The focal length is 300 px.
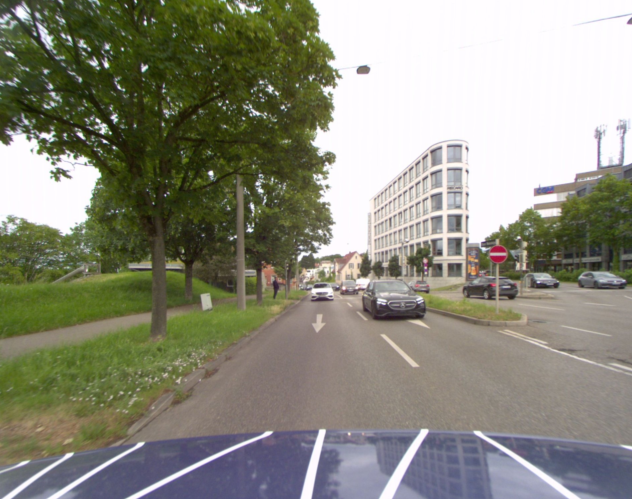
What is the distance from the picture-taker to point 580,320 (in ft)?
33.4

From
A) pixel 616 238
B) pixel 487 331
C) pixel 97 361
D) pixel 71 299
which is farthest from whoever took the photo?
pixel 616 238

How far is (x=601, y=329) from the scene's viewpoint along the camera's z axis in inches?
330

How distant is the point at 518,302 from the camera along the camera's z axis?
56.3ft

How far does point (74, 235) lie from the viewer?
63.0 m

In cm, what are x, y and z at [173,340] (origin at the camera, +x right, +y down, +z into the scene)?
(-351, 228, 739)

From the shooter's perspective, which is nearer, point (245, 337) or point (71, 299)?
point (245, 337)

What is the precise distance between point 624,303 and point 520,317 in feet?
28.6

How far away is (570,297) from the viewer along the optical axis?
19.2 metres

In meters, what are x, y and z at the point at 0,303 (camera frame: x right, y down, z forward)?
(-10.37, 1.80, 10.07)

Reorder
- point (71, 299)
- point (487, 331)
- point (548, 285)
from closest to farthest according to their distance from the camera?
1. point (487, 331)
2. point (71, 299)
3. point (548, 285)

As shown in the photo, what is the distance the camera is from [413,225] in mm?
53651

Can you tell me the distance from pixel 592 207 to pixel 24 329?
184 ft

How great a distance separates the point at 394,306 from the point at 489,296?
10.4 metres

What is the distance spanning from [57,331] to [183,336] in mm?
4724

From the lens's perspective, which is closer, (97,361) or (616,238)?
(97,361)

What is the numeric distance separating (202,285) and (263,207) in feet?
56.5

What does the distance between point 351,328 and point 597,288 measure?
26163mm

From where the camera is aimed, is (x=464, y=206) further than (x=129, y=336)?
Yes

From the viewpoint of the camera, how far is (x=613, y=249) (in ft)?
152

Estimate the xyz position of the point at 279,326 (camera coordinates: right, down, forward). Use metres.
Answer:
(-1.30, 2.84, 10.85)

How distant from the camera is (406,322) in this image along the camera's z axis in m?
10.8

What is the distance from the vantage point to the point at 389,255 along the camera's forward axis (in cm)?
6520
